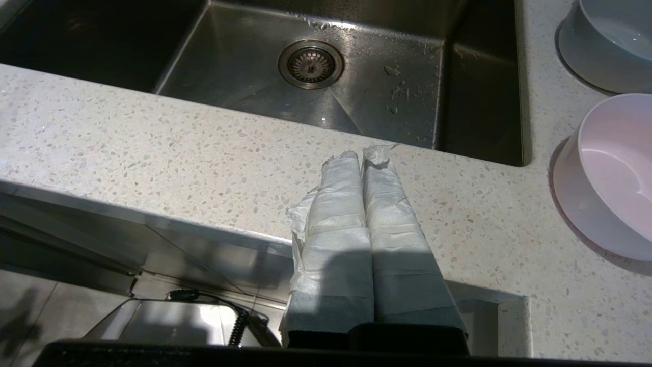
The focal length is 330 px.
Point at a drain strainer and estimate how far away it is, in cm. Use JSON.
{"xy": [311, 64], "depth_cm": 57.8}
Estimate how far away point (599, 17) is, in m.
0.330
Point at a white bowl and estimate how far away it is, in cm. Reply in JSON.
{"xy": [603, 164], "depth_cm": 25.3}
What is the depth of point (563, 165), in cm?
23.7
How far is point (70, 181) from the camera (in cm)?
23.4
